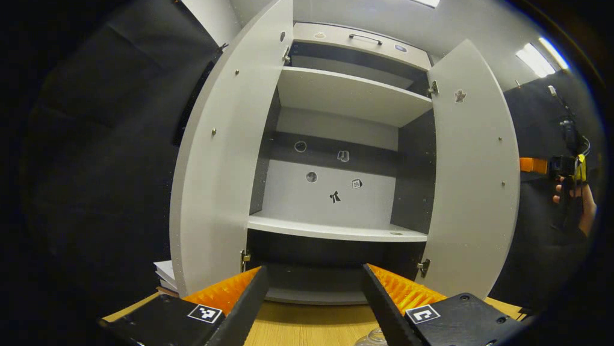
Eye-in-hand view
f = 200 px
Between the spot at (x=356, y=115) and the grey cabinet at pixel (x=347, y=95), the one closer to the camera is the grey cabinet at pixel (x=347, y=95).
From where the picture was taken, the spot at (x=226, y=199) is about 0.252 meters away.
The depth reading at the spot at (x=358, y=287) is 0.465 meters.
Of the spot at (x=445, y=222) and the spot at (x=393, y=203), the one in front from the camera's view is the spot at (x=445, y=222).
